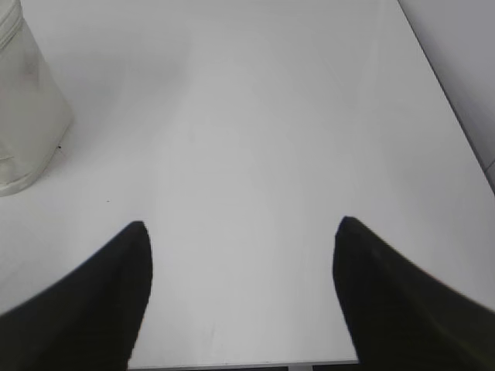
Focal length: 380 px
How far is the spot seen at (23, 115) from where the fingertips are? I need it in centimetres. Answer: 28.5 cm
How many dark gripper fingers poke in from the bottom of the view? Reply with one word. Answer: Two
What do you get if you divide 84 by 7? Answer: Dividing 84 by 7 gives 12.
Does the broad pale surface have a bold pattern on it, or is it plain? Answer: It is plain, with only a few tiny dark specks.
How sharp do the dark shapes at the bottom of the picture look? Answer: They look blurry and out of focus, with soft edges.
